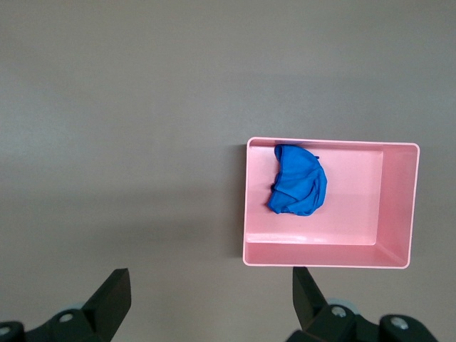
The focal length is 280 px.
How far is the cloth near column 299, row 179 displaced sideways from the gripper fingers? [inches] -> right 6.3 inches
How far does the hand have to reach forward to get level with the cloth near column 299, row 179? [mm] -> 411 millimetres
